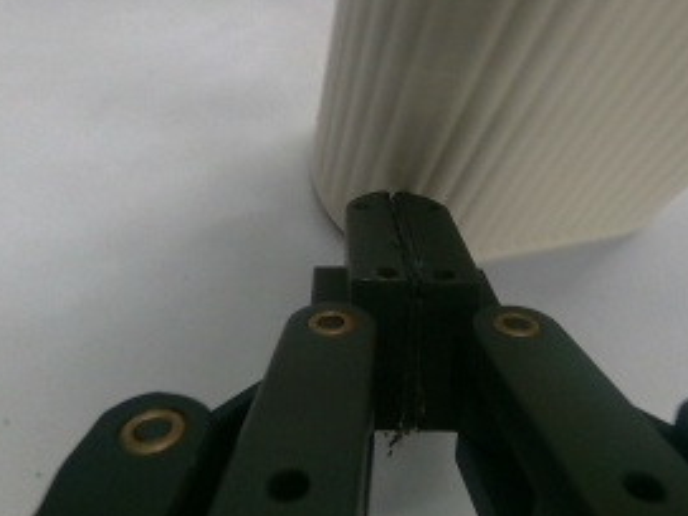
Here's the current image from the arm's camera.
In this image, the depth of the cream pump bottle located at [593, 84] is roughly 89 millimeters.
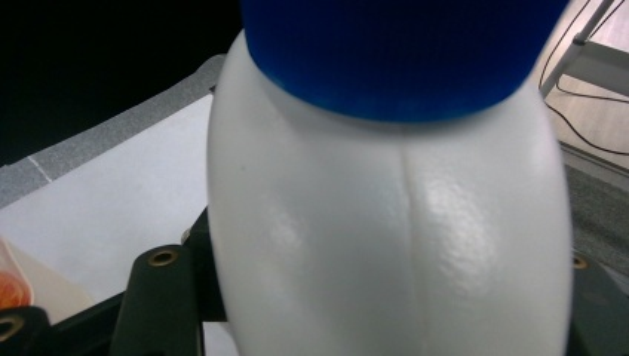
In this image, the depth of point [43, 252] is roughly 342 millimeters.
